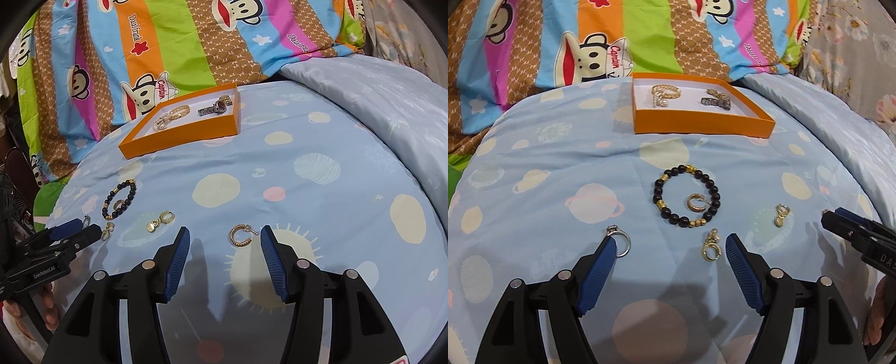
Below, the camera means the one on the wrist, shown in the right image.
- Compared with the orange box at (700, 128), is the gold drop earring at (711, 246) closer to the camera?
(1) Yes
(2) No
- 1
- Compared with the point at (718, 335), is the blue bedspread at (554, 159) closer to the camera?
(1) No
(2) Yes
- 1
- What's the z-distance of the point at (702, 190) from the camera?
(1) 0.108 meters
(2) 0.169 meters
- 2
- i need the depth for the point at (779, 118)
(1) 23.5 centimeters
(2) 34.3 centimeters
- 2
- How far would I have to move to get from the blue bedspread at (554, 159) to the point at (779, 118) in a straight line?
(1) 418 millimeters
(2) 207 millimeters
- 1
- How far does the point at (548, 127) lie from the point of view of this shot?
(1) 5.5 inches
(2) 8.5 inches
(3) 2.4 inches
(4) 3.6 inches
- 2
